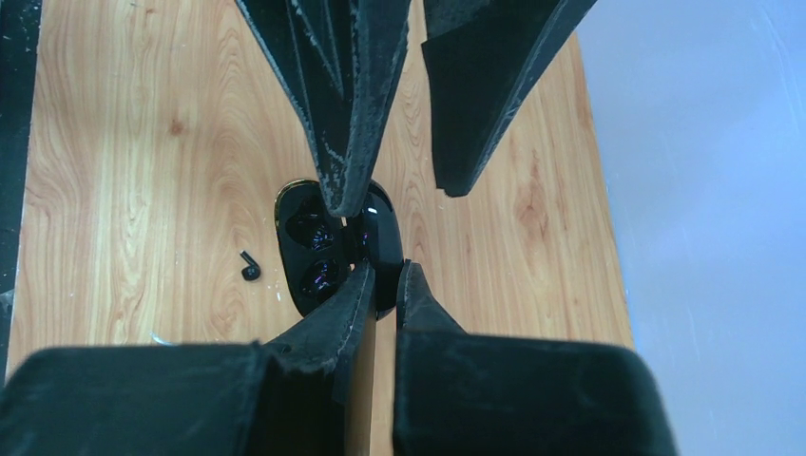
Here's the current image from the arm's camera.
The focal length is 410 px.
* **the open glossy black charging case at <309, 249> distance from lens:** 5.7 in.
* **L/R offset to the open glossy black charging case at <309, 249>:** Left: 1.0 in.
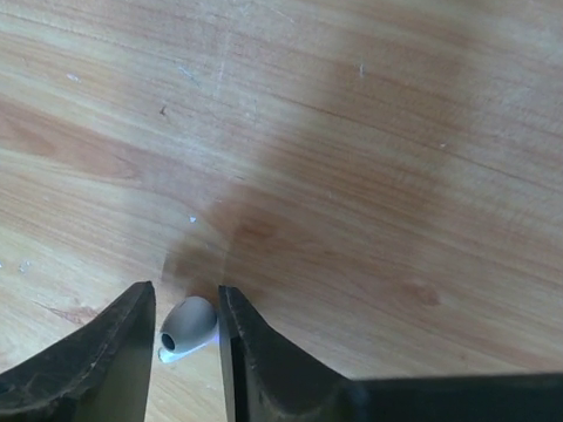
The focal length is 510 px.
* **the white earbud distance from lens:** 5.9 in.
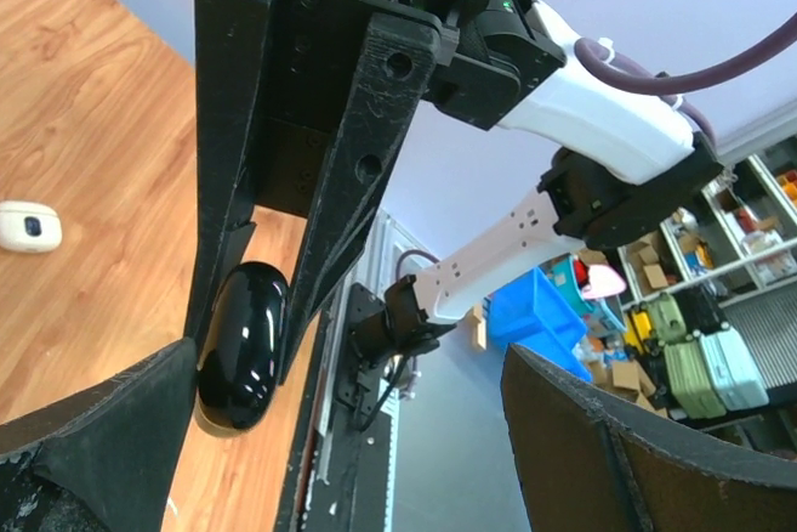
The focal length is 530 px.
* **the cream-white pod at <24, 227> distance from lens:** 17.4 in.
